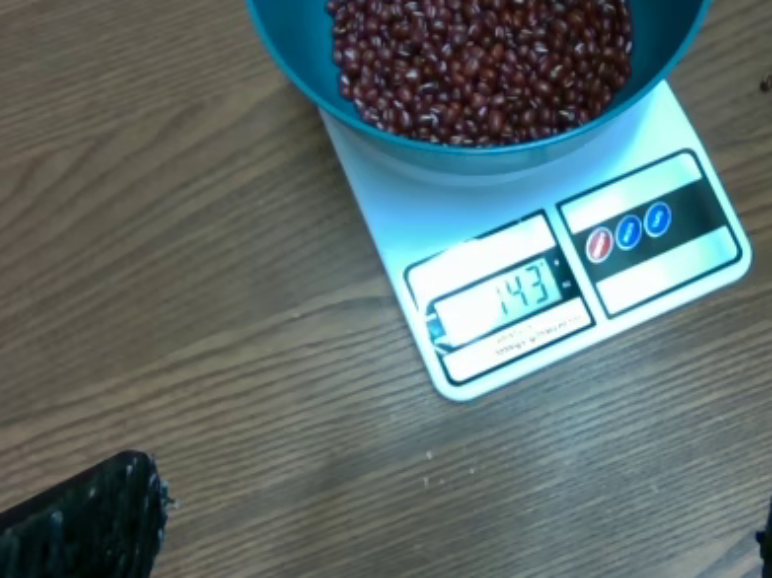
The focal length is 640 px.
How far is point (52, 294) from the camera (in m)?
0.300
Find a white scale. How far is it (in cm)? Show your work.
Position in the image: (541, 259)
Opposite edges: (384, 261), (694, 132)
Apparent size = √((694 − 384)² + (261 − 132)²) = 336 px
Actual size ≈ 15.1 cm
Distance from the camera = focal length × actual size / apparent size = 640 × 15.1 / 336 = 28.8 cm
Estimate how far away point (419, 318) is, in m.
0.276
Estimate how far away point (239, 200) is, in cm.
31.0
